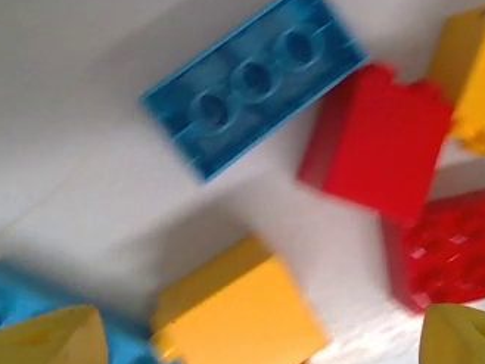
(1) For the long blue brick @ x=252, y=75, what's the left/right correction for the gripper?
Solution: 0.2 cm left
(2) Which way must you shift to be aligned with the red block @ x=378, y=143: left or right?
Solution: Right
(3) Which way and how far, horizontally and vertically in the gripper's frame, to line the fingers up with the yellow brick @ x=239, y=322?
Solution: 0.6 cm left / 5.0 cm down
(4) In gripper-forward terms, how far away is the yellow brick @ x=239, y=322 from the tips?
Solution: 5.3 cm
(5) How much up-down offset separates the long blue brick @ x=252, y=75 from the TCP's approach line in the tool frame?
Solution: 0.8 cm up
